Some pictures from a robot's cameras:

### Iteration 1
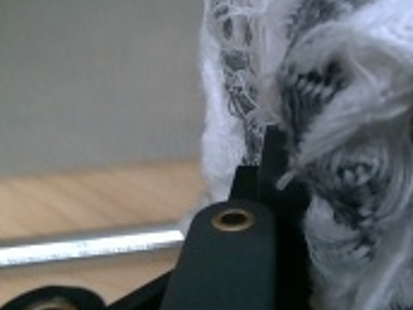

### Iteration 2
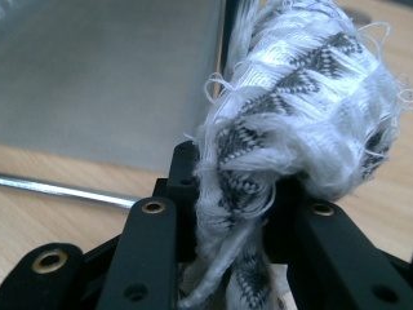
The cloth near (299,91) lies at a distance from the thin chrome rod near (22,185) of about 18.2 cm.
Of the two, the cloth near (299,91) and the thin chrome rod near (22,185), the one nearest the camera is the cloth.
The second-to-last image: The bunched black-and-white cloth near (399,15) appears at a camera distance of 6.2 cm.
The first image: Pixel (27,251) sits 16.8 cm from the camera.
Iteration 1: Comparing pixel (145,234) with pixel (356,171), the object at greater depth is pixel (145,234).
